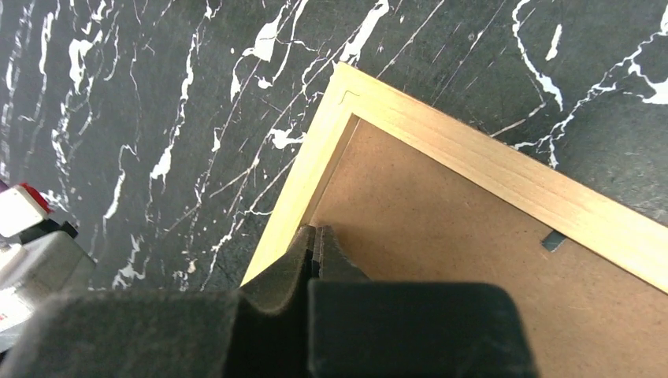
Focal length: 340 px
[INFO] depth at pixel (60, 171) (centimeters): 30
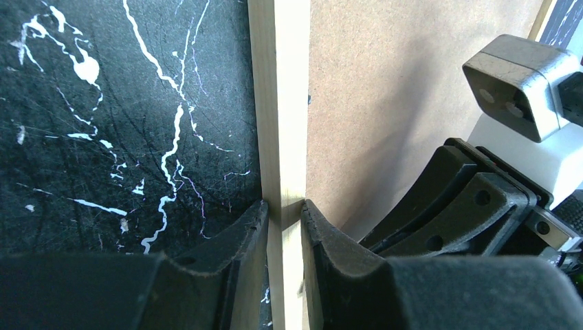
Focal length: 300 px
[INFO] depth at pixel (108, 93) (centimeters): 8
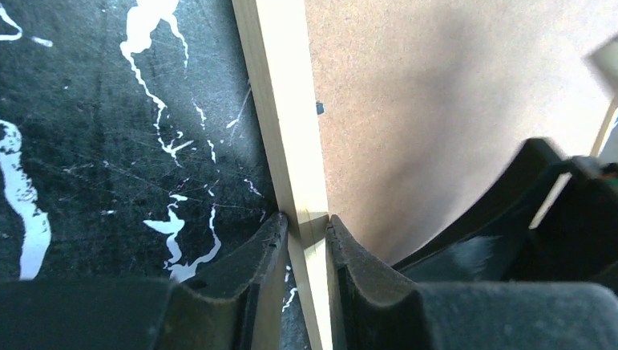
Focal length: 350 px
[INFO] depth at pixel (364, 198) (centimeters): 17
